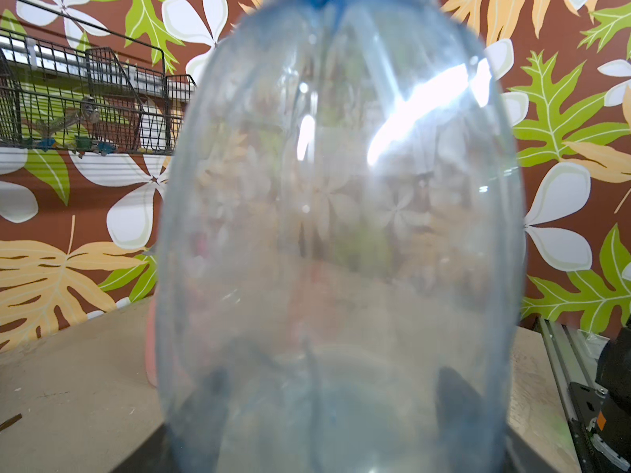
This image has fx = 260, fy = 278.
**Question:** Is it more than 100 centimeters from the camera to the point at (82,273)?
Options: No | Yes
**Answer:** No

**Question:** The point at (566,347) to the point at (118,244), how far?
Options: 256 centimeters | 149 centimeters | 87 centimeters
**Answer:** 87 centimeters

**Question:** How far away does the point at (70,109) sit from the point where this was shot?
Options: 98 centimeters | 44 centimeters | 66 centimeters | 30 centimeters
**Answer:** 44 centimeters

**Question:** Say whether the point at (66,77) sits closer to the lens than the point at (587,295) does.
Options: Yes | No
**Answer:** Yes

